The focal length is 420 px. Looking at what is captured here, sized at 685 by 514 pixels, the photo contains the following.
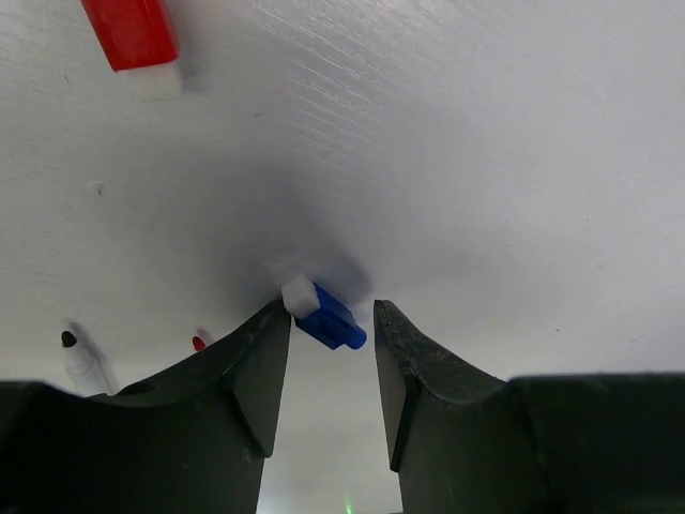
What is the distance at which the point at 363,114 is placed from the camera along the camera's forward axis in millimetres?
106

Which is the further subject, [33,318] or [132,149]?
[33,318]

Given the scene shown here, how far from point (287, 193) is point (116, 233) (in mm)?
47

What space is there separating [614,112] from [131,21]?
0.428 feet

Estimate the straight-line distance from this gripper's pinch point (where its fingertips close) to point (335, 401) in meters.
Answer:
0.072

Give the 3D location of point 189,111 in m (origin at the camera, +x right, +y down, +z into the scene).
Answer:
(-0.035, -0.034, 0.095)

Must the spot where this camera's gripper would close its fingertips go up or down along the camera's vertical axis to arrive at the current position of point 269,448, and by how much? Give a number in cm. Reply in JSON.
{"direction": "down", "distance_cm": 3.5}

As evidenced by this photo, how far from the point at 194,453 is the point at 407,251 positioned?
3.88 inches

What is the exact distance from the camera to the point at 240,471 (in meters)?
0.085

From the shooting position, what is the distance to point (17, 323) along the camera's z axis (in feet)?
0.404

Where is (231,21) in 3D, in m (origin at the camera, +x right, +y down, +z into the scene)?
(-0.023, -0.049, 0.085)

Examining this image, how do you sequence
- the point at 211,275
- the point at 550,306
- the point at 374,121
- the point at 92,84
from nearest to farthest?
the point at 92,84
the point at 374,121
the point at 211,275
the point at 550,306

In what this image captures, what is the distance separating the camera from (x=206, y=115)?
0.316 feet

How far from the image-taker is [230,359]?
91mm

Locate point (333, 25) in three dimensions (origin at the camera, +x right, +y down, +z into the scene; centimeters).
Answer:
(-0.3, -5.1, 9.0)

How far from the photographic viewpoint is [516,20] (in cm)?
9.9

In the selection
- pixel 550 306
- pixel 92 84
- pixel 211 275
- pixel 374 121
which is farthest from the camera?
pixel 550 306

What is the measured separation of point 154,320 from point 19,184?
0.184 feet

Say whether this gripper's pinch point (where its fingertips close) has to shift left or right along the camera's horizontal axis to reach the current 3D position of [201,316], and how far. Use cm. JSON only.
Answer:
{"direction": "left", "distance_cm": 4.2}

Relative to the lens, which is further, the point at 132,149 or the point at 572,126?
the point at 572,126

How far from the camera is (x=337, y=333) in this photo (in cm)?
14.5

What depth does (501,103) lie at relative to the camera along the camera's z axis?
0.114m

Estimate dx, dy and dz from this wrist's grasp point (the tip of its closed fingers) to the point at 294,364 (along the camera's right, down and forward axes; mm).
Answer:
(-15, 26, 23)

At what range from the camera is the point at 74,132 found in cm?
9.1

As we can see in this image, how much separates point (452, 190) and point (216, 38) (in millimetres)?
78

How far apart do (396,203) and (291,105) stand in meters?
0.045

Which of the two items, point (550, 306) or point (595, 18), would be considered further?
point (550, 306)
